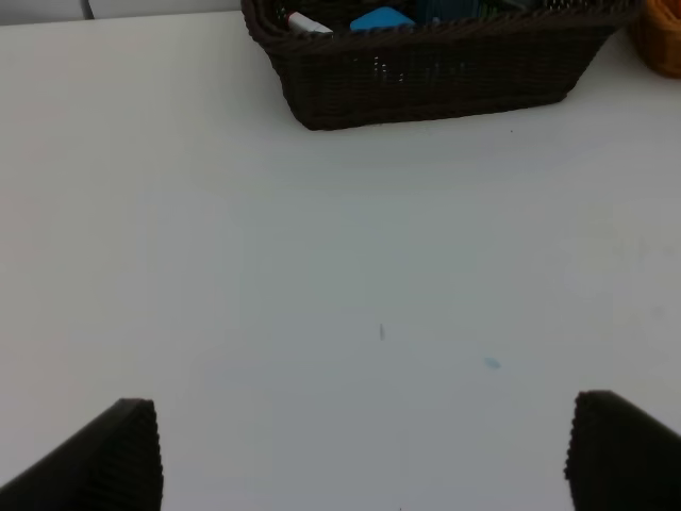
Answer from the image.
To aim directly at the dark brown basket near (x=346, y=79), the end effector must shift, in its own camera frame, up.
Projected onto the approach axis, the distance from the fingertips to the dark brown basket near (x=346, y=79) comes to 375mm.
